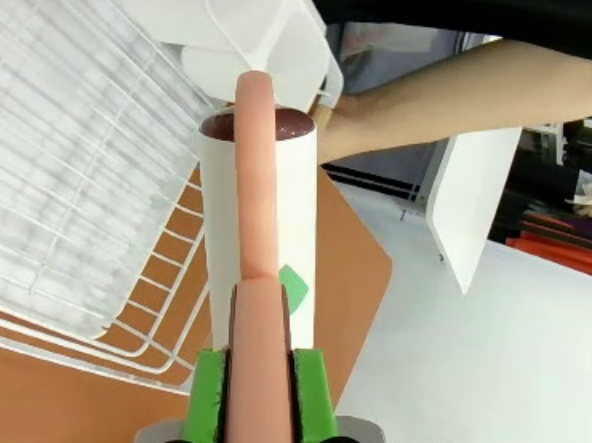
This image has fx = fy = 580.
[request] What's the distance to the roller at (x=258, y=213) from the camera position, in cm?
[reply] 14.9 centimetres.
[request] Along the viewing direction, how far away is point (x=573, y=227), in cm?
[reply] 294.6 centimetres.
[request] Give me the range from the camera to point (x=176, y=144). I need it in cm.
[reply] 54.1 centimetres.
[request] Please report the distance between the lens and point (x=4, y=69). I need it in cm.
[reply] 37.0 centimetres.
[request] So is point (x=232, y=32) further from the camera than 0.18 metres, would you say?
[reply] Yes.
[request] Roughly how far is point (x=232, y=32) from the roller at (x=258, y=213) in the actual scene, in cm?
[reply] 26.6 centimetres.
